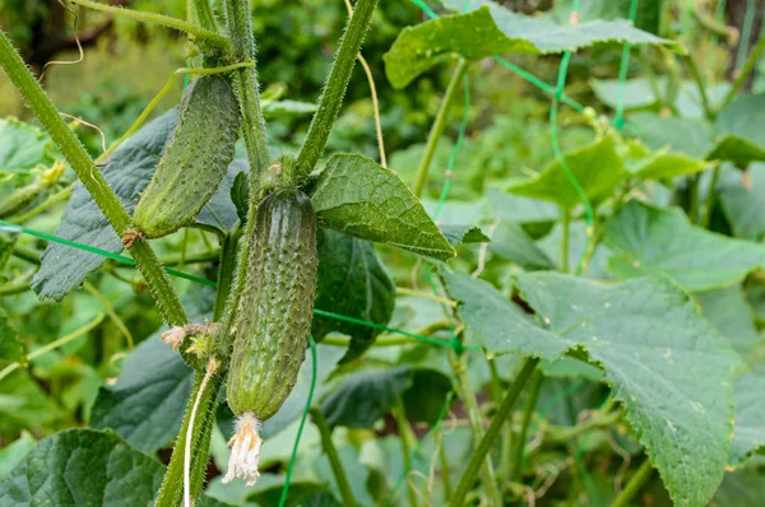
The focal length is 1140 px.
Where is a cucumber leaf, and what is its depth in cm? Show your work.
Location: (375, 207)
Endpoints: (320, 175), (454, 254)
Apparent span = √((454 - 320)² + (254 - 175)²) = 156 px
Physical span ≈ 6.2 cm
Distance from the camera = focal length × physical span / apparent span = 1140 × 6.2 / 156 = 45.3 cm
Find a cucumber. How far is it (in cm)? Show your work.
Location: (274, 306)
Endpoints: (256, 418), (295, 189)
Apparent span = √((295 - 256)² + (418 - 189)²) = 232 px
Physical span ≈ 8.9 cm
Distance from the camera = focal length × physical span / apparent span = 1140 × 8.9 / 232 = 43.7 cm
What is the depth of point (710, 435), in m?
0.546
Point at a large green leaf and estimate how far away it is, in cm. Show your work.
Location: (129, 190)
Endpoints: (32, 282), (244, 162)
Apparent span = √((244 - 32)² + (282 - 162)²) = 244 px
Physical span ≈ 11.2 cm
Distance from the camera = focal length × physical span / apparent span = 1140 × 11.2 / 244 = 52.3 cm
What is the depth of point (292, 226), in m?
0.446
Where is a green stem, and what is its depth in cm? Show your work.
Location: (439, 128)
Endpoints: (415, 194), (462, 59)
Apparent span = √((462 - 415)² + (194 - 59)²) = 143 px
Physical span ≈ 8.7 cm
Distance from the camera = focal length × physical span / apparent span = 1140 × 8.7 / 143 = 69.4 cm
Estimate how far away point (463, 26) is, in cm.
63.4
